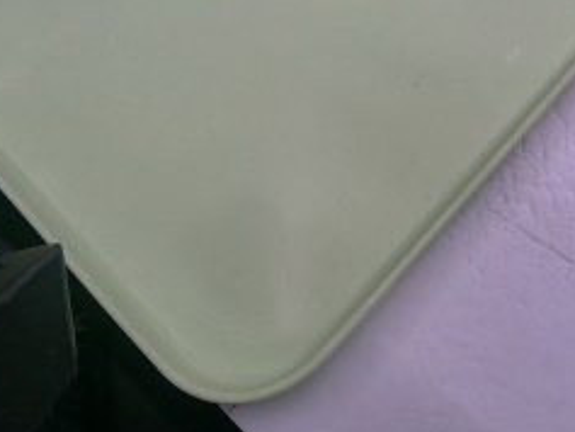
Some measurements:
further back: pixel (522,428) or pixel (248,321) = pixel (248,321)
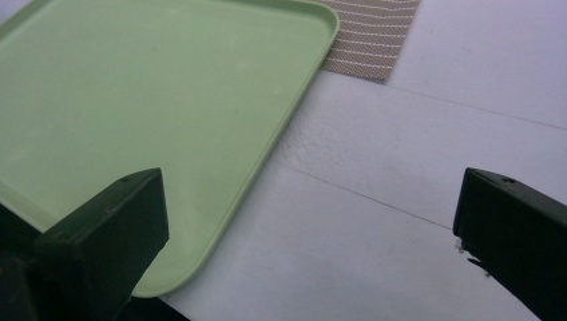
further back: pixel (353,256) or pixel (90,60) = pixel (90,60)
